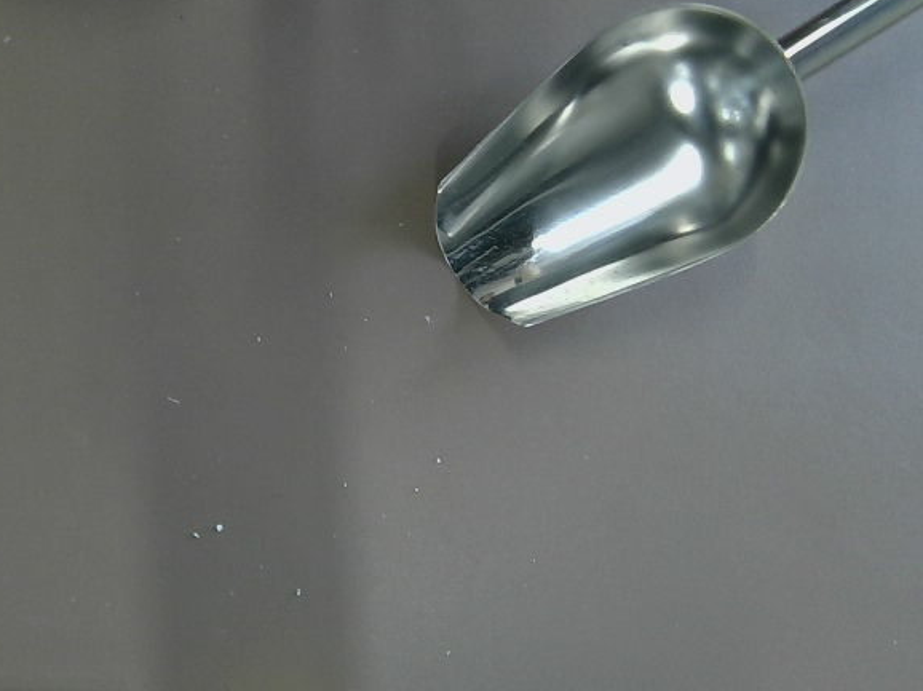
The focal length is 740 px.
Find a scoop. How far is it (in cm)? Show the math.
Location: (620, 165)
Endpoints: (648, 15), (735, 241)
Size in pixels = sqrt((735 - 648)**2 + (241 - 15)**2) = 242 px
Actual size ~ 9.4 cm
Distance = focal length * actual size / size in pixels = 740 * 9.4 / 242 = 28.7 cm
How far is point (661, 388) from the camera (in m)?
0.32
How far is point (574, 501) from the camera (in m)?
0.32
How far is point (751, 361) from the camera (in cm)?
32.1
